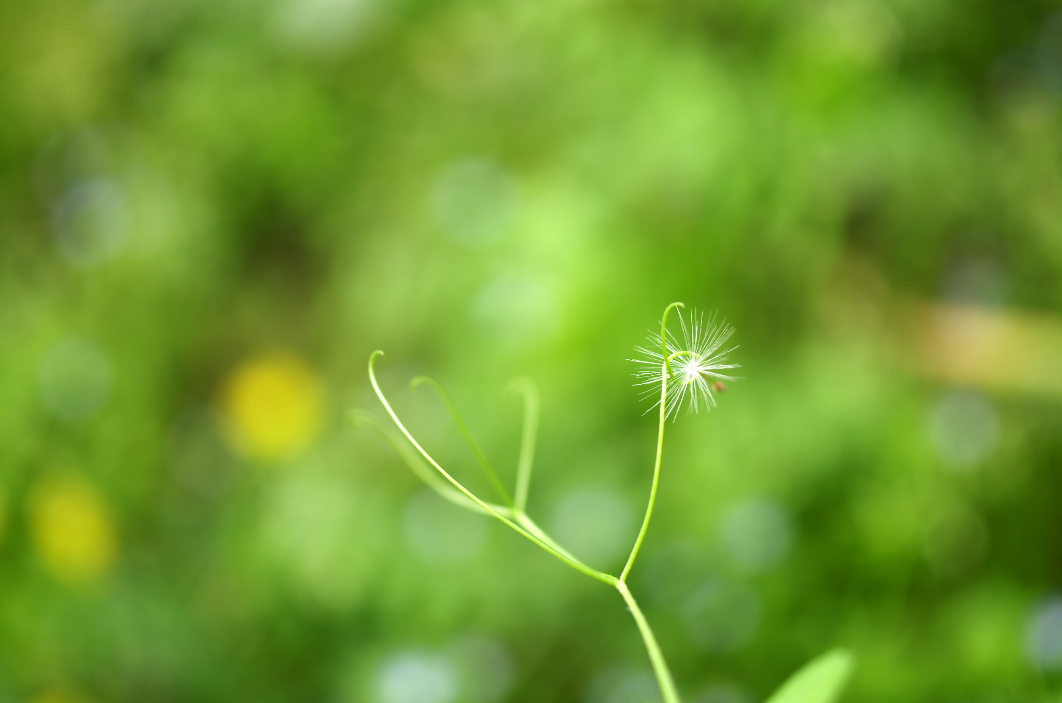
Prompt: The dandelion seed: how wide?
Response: 1.3 cm

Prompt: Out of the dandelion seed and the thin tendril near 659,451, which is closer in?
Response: The thin tendril

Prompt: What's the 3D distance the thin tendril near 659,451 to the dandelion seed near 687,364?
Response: 2.7 cm

